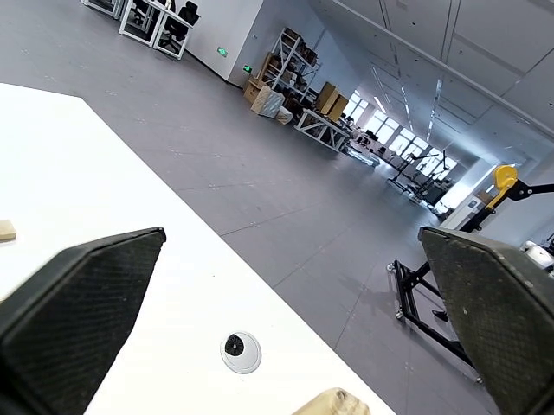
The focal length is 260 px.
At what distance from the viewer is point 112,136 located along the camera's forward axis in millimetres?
573

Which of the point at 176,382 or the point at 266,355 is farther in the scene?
the point at 266,355

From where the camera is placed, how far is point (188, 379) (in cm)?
28.9

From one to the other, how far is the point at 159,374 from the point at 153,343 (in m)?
0.04

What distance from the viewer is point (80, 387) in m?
0.06

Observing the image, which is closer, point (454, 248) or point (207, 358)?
point (454, 248)

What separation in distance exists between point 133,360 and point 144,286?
25.0cm

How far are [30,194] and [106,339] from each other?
42.2 cm

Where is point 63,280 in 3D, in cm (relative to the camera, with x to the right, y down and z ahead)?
(-4.8, 1.3, 5.7)

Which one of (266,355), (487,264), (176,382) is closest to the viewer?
(487,264)

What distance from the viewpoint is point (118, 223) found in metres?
0.40

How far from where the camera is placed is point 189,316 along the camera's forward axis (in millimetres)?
348

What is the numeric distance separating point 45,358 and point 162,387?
0.27m

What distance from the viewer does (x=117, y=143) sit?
1.837 feet

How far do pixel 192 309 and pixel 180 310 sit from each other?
0.02 m

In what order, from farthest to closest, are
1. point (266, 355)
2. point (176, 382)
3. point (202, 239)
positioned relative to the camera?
point (202, 239)
point (266, 355)
point (176, 382)

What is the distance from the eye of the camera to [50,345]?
0.05m

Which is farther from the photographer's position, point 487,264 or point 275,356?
point 275,356

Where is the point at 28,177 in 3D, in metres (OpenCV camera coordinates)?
(-0.373, -0.061, 0.376)

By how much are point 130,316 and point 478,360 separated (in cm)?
10.0

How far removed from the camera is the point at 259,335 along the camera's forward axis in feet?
1.26

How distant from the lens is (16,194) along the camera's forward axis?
345 mm

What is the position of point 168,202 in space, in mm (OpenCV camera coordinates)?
(-229, -34, 507)
